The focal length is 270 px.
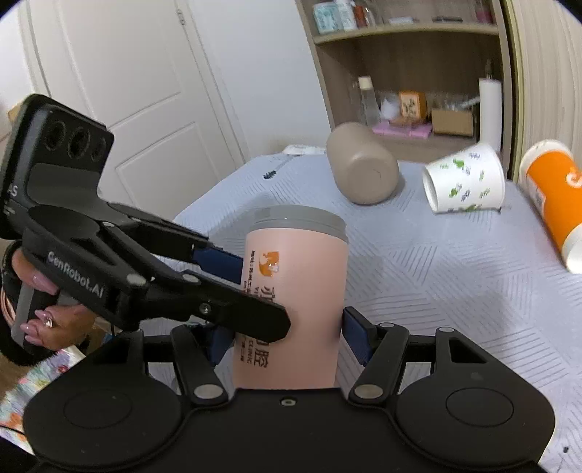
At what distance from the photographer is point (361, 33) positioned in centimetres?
46.1

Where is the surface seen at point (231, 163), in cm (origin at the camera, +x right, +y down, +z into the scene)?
(-32.3, -50.8, 148.1)

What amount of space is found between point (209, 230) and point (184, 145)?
1102 mm

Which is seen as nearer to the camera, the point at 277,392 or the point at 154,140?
the point at 277,392

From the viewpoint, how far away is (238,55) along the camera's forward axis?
1065 millimetres

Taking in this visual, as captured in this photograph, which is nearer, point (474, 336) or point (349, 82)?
point (474, 336)

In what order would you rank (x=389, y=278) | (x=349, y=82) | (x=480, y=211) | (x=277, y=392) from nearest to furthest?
(x=277, y=392)
(x=389, y=278)
(x=480, y=211)
(x=349, y=82)

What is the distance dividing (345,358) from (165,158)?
1.308 meters

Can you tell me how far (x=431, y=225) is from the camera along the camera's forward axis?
0.252 meters

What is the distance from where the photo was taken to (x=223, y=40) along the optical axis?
1.032 m

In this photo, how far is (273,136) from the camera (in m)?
1.329

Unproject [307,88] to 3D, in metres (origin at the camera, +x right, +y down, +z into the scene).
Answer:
(0.083, -0.706, 1.015)

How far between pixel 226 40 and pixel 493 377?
150.8cm

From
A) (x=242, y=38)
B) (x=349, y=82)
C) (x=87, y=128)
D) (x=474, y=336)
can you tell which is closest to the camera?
(x=87, y=128)

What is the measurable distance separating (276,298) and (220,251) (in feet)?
0.254

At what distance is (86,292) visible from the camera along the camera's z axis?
0.263ft

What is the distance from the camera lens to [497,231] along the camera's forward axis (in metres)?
0.217

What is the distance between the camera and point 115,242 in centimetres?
10.7

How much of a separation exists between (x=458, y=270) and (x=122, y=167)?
1.295 metres

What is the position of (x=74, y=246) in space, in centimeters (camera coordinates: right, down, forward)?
(-8.3, -0.2, 8.2)

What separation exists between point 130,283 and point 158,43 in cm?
144.1

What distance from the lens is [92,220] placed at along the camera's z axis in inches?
4.47

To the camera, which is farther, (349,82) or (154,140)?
(154,140)
